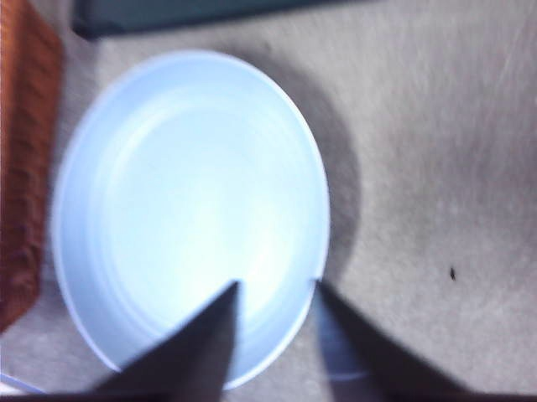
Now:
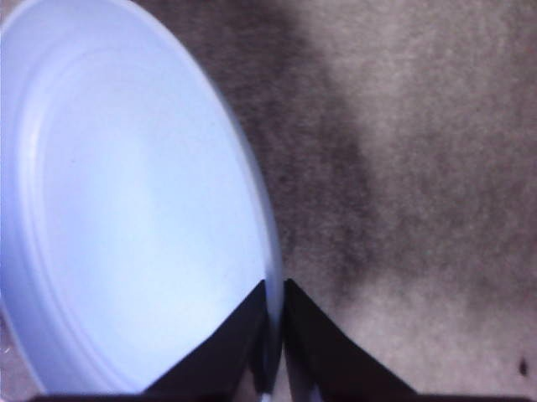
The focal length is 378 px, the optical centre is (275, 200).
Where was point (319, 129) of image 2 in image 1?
[325, 138]
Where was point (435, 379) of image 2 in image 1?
[399, 292]
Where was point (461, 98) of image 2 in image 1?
[406, 116]
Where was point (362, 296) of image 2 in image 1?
[352, 241]
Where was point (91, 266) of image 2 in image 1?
[150, 244]
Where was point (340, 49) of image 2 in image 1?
[338, 93]
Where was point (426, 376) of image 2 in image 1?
[394, 290]
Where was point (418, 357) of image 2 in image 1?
[388, 277]
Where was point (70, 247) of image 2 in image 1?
[133, 232]
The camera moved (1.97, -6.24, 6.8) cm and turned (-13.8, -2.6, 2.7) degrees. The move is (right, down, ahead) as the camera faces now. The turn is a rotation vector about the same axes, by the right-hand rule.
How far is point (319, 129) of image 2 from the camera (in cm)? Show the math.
Match in image 1: (325, 138)
Lens distortion: small
Without the rotation = (325, 138) rotated by (13.8, 2.6, -2.7) degrees = (342, 35)
Disparity in y = 35 - 129 = -94 px
Pixels from centre = 35 - 200 = -165 px
Depth = (focal length * move down - pixels from centre * move ahead) / disparity = (378 * (-6.24) - (-165) * 6.8) / (-94) = (-2358.72 - (-1122)) / (-94) = -1236.72 / (-94) = 13.2 cm
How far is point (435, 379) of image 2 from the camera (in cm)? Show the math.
Match in image 1: (399, 292)
Lens distortion: small
Without the rotation = (399, 292) rotated by (13.8, 2.6, -2.7) degrees = (417, 194)
Disparity in y = 194 - 379 = -185 px
Pixels from centre = 194 - 200 = -6 px
Depth = (focal length * move down - pixels from centre * move ahead) / disparity = (378 * (-6.24) - (-6) * 6.8) / (-185) = (-2358.72 - (-40.8)) / (-185) = -2317.92 / (-185) = 12.5 cm
